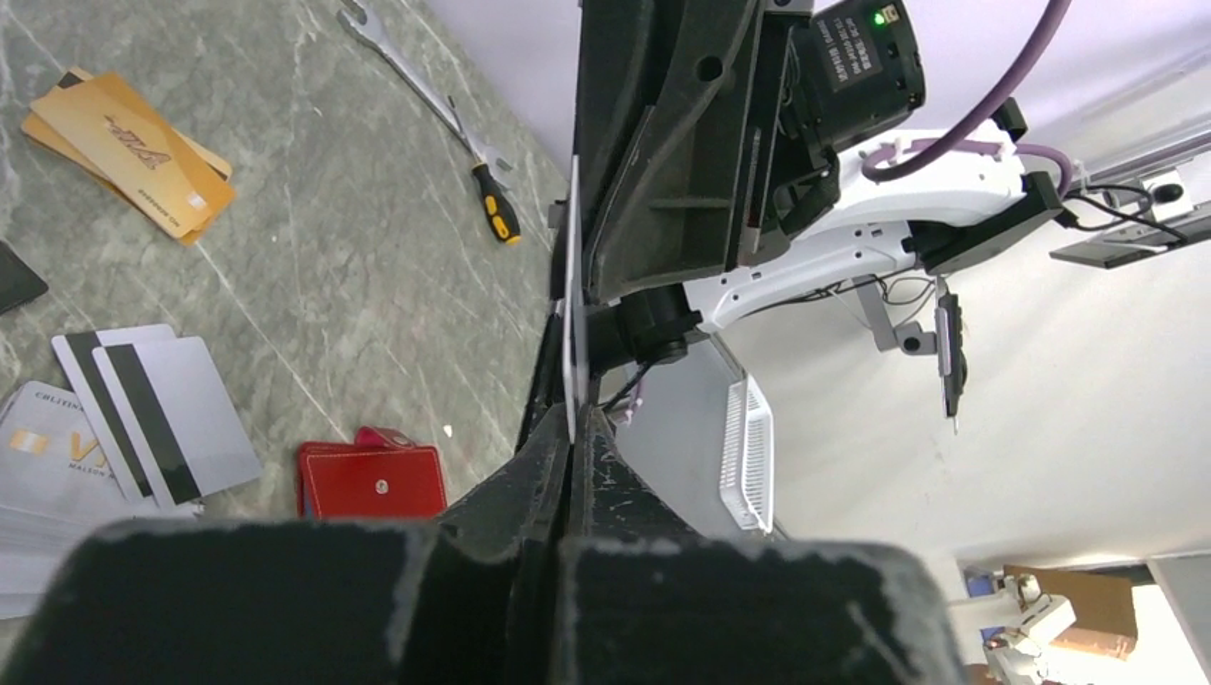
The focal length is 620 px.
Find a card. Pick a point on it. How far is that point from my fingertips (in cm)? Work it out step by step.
Where the fingertips would meet: at (578, 418), depth ≈ 14.9 cm
Card: at (162, 377), depth ≈ 31.2 cm
Forward = object depth − fingertip depth = 31.2 − 14.9 = 16.3 cm
Right of the fingertips ≈ -22.0 cm
Down from the fingertips ≈ -0.1 cm
Distance = √(forward² + right² + down²) = √(16.3² + (-22.0)² + (-0.1)²) = 27.4 cm
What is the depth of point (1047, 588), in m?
2.069
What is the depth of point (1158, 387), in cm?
134.3
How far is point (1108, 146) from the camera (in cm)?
76.1
